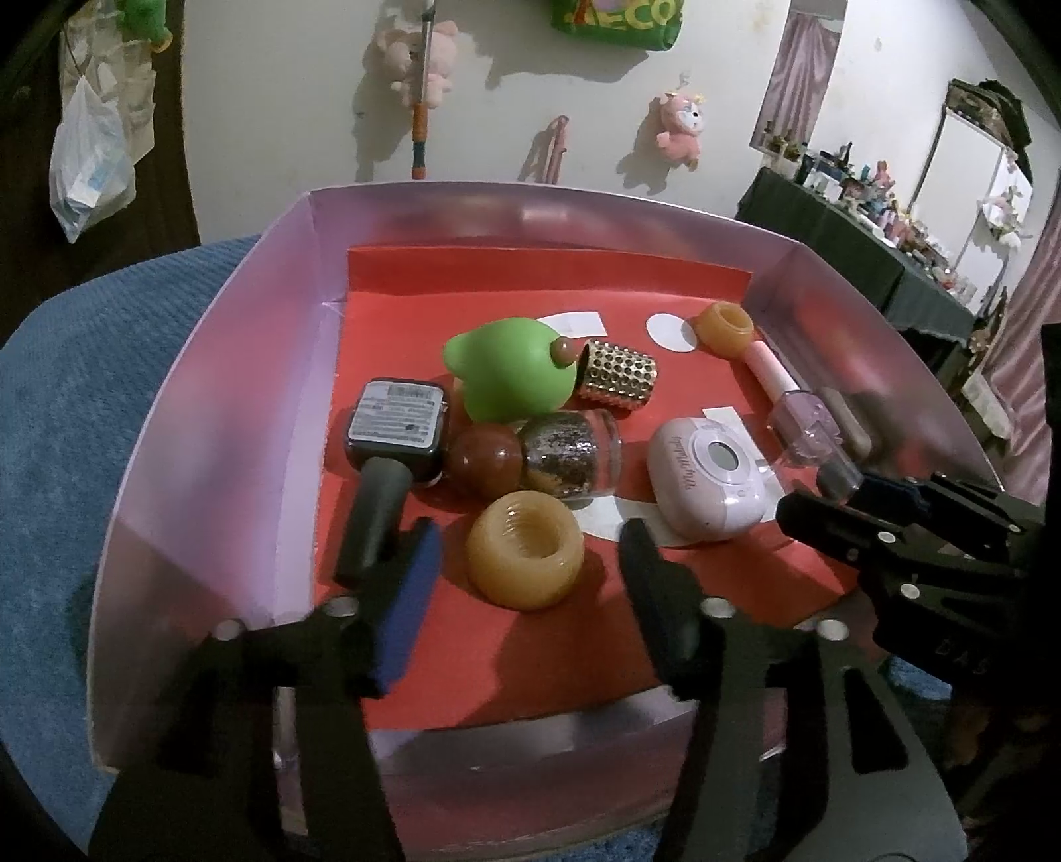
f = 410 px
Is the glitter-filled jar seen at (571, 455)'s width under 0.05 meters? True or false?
True

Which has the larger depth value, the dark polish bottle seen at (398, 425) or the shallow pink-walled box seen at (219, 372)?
dark polish bottle

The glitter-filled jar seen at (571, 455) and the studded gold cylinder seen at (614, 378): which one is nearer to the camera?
glitter-filled jar

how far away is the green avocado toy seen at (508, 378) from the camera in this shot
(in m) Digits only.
0.131

